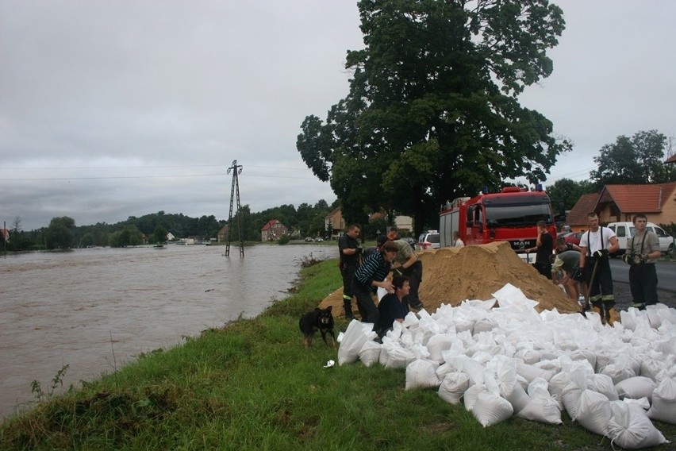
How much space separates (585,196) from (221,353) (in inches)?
2194

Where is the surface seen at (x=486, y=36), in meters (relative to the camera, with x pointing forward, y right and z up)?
(26.23, 6.95, 8.85)

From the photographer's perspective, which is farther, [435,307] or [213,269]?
[213,269]

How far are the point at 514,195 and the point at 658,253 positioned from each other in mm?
7472

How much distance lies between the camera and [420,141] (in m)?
25.6

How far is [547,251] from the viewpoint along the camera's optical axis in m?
11.3

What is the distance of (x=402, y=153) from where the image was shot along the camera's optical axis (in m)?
24.3

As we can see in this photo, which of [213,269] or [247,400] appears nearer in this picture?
[247,400]

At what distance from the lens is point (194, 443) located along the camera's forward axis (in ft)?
13.2

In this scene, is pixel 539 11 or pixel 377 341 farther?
pixel 539 11

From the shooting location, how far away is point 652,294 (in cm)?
816

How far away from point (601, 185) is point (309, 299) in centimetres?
6178

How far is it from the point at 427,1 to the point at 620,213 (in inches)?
1073

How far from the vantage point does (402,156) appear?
24.0m

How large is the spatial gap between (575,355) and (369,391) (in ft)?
6.27

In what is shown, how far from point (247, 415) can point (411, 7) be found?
903 inches

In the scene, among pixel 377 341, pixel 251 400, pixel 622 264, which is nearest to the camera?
pixel 251 400

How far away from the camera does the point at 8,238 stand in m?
73.4

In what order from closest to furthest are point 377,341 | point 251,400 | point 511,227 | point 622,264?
point 251,400, point 377,341, point 511,227, point 622,264

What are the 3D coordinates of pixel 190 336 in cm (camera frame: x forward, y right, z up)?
(1023, -268, -202)

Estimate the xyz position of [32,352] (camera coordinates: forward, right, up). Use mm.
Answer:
(9734, -5291, -2209)

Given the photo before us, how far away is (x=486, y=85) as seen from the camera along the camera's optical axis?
26.3 m

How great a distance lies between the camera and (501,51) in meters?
26.3
